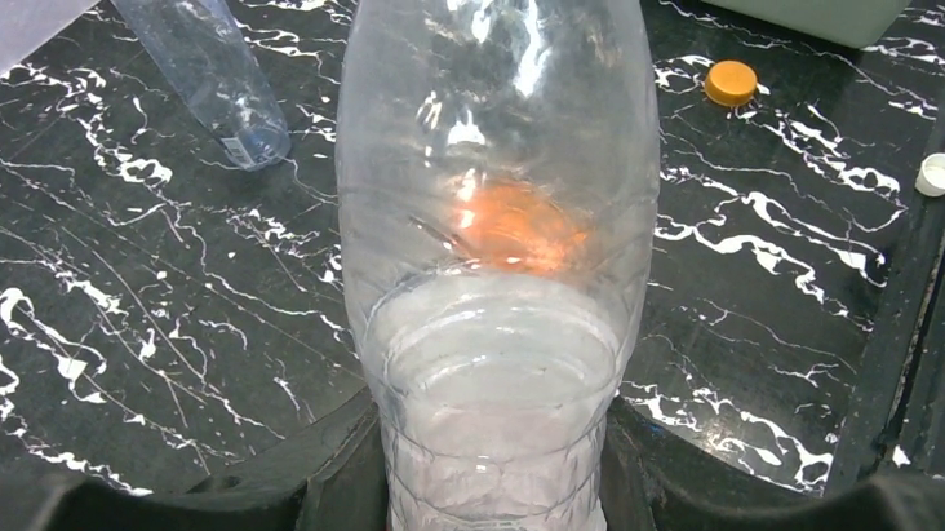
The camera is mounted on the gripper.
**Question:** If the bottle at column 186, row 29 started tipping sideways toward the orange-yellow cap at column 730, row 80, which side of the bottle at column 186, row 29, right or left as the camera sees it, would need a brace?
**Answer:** right

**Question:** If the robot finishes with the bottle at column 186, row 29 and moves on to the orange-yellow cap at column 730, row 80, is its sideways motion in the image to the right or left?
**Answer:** right

